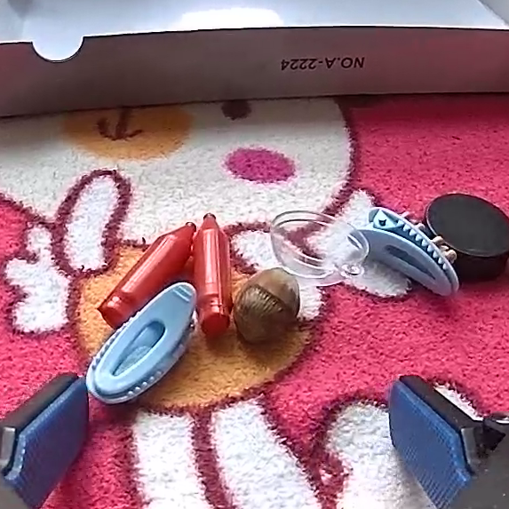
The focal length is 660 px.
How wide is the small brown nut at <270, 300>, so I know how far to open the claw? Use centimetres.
Around 1.9 centimetres across.

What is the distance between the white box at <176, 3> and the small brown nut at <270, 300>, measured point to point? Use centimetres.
Around 23.5 centimetres, point to point.

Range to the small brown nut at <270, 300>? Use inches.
The small brown nut at <270, 300> sits about 7.0 inches away.

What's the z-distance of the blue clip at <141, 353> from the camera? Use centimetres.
It's roughly 16.9 centimetres from the lens.

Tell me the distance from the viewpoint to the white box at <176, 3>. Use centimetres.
Somewhere near 35.8 centimetres.

